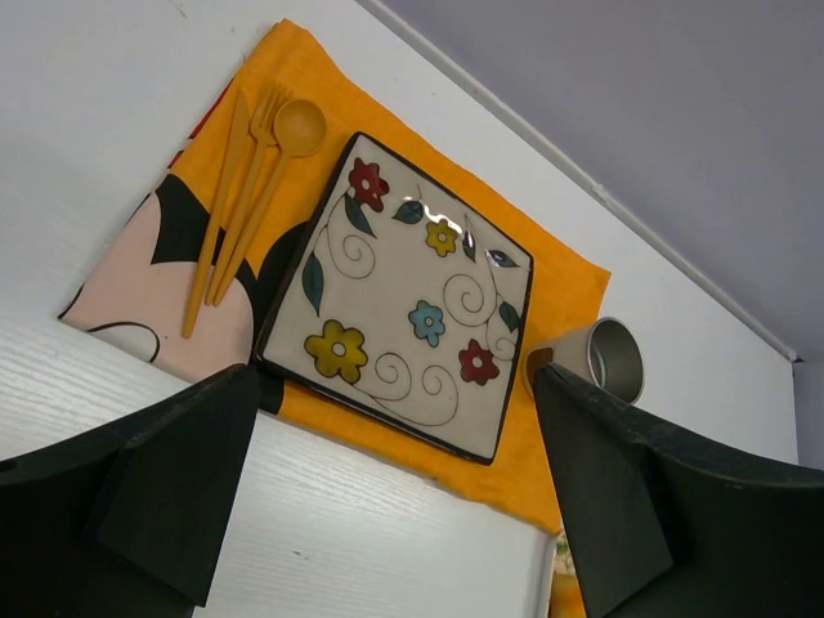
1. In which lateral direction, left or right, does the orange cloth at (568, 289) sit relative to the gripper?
The answer is right.
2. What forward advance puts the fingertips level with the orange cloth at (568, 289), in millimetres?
Close to 272 millimetres.
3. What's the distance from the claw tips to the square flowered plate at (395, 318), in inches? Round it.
roughly 10 inches
